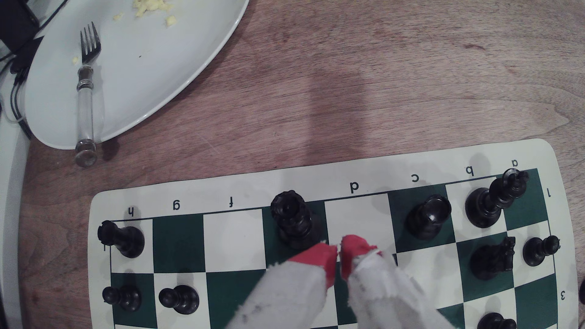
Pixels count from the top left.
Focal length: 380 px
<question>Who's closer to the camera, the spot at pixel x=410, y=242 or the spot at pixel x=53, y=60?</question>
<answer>The spot at pixel x=410, y=242 is nearer the lens.</answer>
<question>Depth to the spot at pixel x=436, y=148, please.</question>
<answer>It's 224 millimetres away.</answer>
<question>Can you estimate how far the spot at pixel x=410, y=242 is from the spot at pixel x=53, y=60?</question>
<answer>Roughly 372 millimetres.</answer>
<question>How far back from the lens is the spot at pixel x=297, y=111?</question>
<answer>242 millimetres.</answer>
